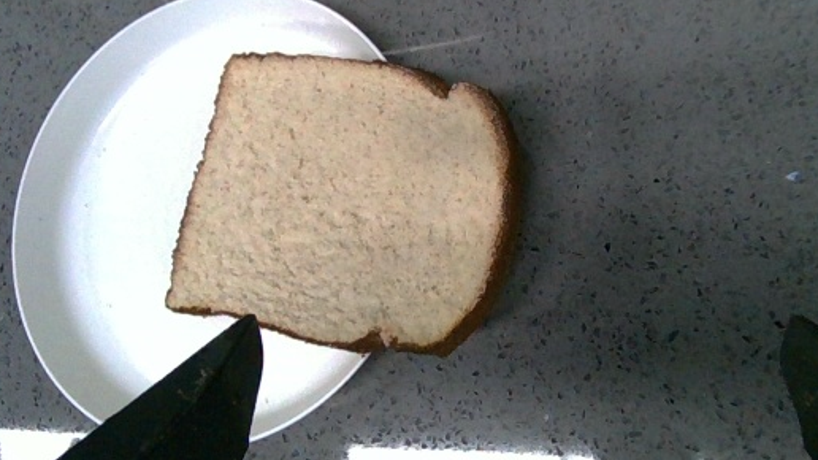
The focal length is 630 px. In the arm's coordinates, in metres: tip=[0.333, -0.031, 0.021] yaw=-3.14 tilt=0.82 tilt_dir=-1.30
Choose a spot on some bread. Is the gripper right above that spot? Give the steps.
Bread: at (351, 211)
Going straight down, the gripper lands at: (578, 349)
Offset right in the image ≈ -0.075 m
Offset up in the image ≈ 0.045 m
Image right, in the arm's axes = (cos(yaw), sin(yaw)) = (cos(-3.14), sin(-3.14)) = (-1.000, -0.002)
Image up, in the arm's axes = (-sin(yaw), cos(yaw)) = (0.002, -1.000)
Move = offset right · image right + offset up · image up = -0.075 · (-1.000, -0.002) + 0.045 · (0.002, -1.000) = (0.075, -0.045) m
Goal = tip + move = (0.333, -0.031) + (0.075, -0.045) = (0.408, -0.076) m
Distance to move = √(0.075² + (-0.045)²) = 0.087 m
Lined up (within 0.02 m)? 0.087 ≥ 0.02, so no
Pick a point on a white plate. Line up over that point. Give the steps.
White plate: at (114, 156)
Going straight down, the gripper lands at: (578, 349)
Offset right in the image ≈ -0.206 m
Offset up in the image ≈ 0.081 m
Image right, in the arm's axes = (cos(yaw), sin(yaw)) = (cos(-3.14), sin(-3.14)) = (-1.000, -0.002)
Image up, in the arm's axes = (-sin(yaw), cos(yaw)) = (0.002, -1.000)
Move = offset right · image right + offset up · image up = -0.206 · (-1.000, -0.002) + 0.081 · (0.002, -1.000) = (0.206, -0.081) m
Goal = tip + move = (0.333, -0.031) + (0.206, -0.081) = (0.539, -0.112) m
Distance to move = √(0.206² + (-0.081)²) = 0.221 m
Lined up already (within 0.02 m)? 0.221 ≥ 0.02, so no
